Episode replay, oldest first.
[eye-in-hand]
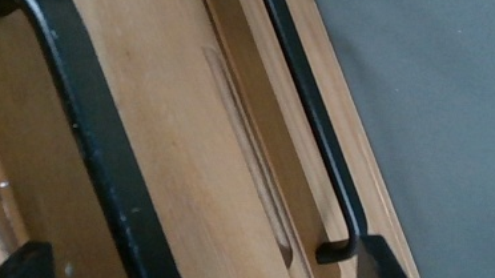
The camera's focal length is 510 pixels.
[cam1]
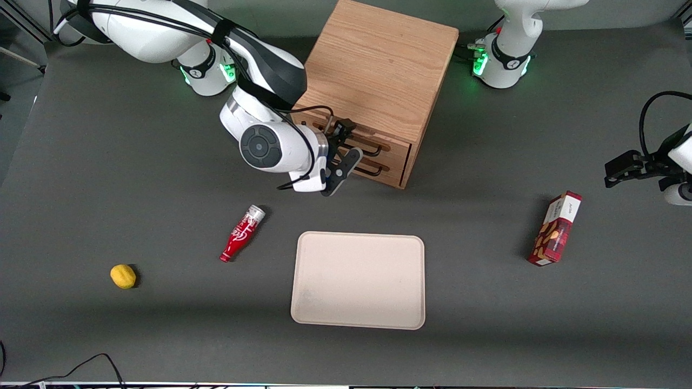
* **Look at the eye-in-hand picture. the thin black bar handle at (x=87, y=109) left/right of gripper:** left
